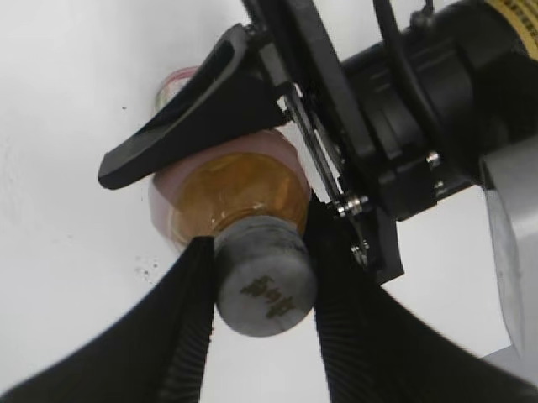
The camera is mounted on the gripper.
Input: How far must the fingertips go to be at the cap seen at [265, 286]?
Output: approx 1.6 cm
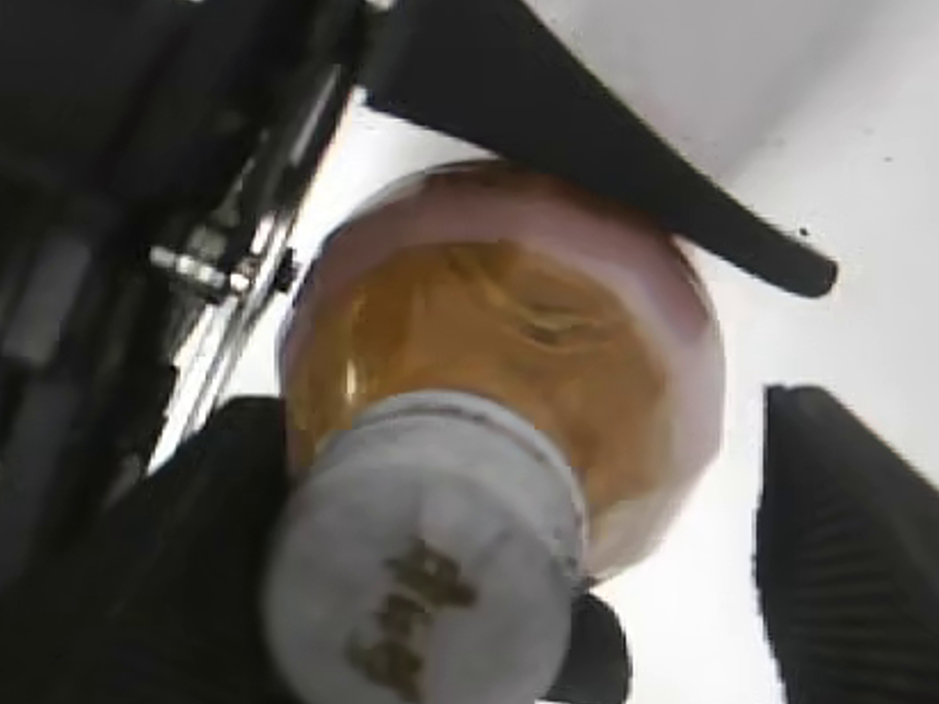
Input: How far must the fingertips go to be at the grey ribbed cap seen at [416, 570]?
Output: approx 2.6 cm
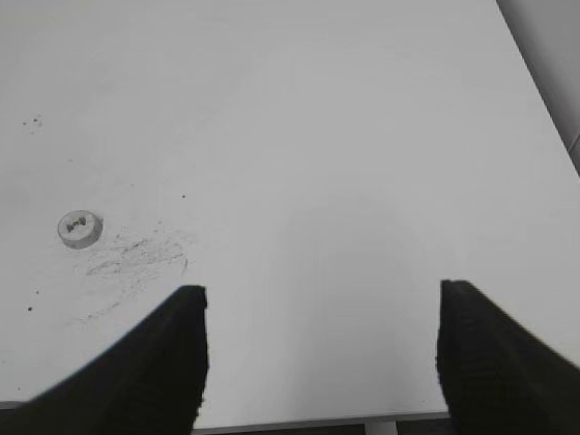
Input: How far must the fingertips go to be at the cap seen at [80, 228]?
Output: approx 33.7 cm
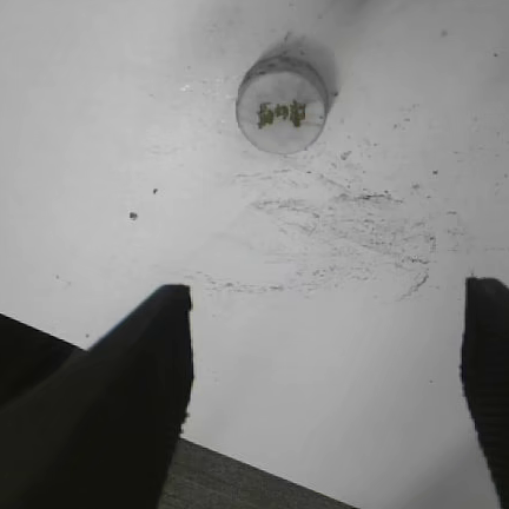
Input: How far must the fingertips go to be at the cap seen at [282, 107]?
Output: approx 8.5 cm
